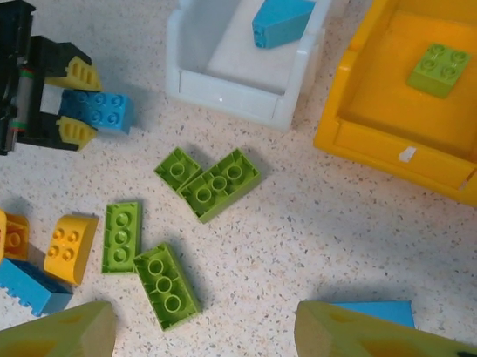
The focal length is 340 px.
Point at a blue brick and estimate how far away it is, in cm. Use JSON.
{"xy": [103, 110], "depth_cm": 29.9}
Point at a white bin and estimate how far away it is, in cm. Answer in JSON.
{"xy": [233, 97], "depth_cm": 28.8}
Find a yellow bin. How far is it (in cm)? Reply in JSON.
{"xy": [390, 145], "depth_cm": 24.3}
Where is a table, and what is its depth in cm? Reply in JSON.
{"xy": [337, 232], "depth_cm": 27.3}
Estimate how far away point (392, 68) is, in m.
0.300
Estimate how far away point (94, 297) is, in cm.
30.4
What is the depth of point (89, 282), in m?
0.310
